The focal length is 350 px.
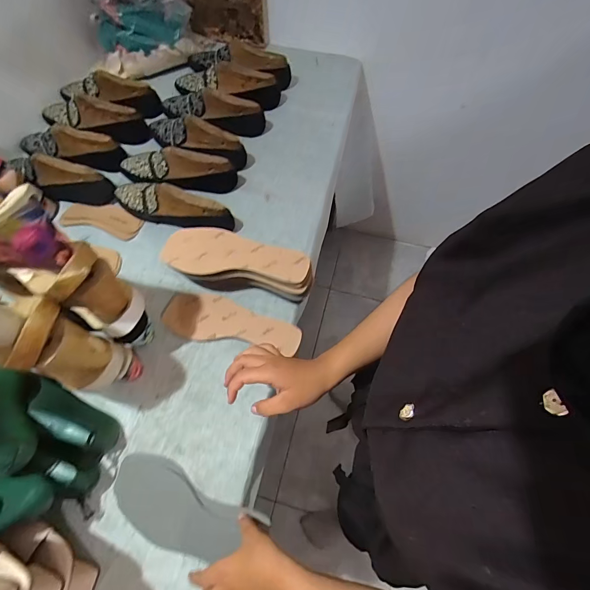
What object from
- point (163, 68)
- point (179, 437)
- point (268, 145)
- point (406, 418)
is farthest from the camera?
point (163, 68)

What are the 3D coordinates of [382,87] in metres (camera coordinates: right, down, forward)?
(0.212, -0.502, 0.860)

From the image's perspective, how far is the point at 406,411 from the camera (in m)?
0.276

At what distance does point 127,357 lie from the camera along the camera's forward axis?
0.529 m

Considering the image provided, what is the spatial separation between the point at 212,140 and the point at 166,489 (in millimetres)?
652

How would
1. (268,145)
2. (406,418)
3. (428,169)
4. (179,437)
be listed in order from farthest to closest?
(428,169) > (268,145) > (179,437) > (406,418)

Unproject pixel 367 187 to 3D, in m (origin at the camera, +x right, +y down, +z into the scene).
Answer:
(0.233, -0.346, 1.135)

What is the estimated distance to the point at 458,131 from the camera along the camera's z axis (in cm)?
104.6

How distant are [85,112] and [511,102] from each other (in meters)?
1.072

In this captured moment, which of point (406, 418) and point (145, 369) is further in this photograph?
point (145, 369)

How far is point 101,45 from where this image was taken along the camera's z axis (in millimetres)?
835

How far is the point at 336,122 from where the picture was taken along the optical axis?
0.807 metres

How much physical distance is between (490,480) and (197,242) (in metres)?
0.518

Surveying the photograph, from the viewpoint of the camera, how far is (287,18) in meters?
0.780

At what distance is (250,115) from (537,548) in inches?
32.43

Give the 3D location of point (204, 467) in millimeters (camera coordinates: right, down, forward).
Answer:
(-136, 259, 533)

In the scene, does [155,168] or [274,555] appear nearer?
[274,555]

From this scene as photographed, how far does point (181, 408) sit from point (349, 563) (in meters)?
0.875

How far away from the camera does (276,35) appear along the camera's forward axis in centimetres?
86.7

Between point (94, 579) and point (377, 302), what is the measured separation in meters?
1.218

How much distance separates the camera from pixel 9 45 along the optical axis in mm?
732

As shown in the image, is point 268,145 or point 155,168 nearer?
point 155,168

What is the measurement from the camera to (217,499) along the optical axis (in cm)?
51.9
